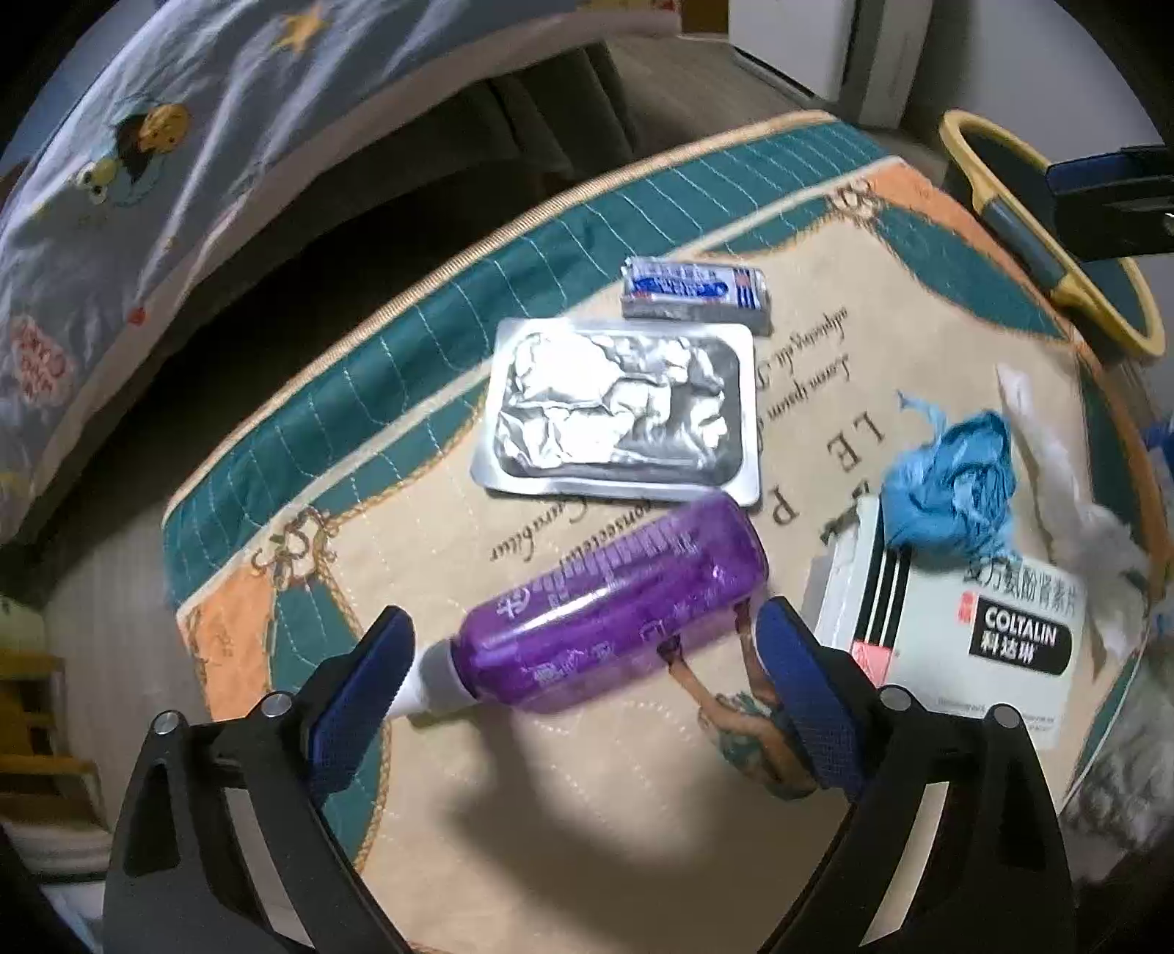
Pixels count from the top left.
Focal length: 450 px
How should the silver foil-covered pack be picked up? Grip it gently by its rim so the thin foil isn't crushed or torn.
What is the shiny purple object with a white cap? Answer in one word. Bottle
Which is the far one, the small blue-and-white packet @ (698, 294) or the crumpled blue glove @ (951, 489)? the small blue-and-white packet
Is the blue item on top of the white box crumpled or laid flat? Crumpled up
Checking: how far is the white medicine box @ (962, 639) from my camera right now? 0.100 m
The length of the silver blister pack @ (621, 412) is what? 0.097 m
